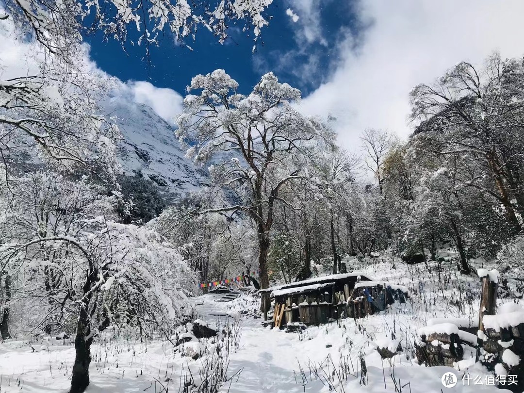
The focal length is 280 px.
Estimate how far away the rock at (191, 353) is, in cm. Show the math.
Edges: (182, 349), (200, 355)
Actual size ≈ 40.0 cm
Size in the image = √((200 - 182)² + (355 - 349)²) = 19 px
Distance from the camera = focal length × actual size / size in the image = 280 × 40.0 / 19 = 589.5 cm
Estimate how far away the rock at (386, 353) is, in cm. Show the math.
Edges: (376, 350), (397, 353)
Actual size ≈ 34.2 cm
Size in the image = √((397 - 376)² + (353 - 350)²) = 21 px
Distance from the camera = focal length × actual size / size in the image = 280 × 34.2 / 21 = 456.0 cm
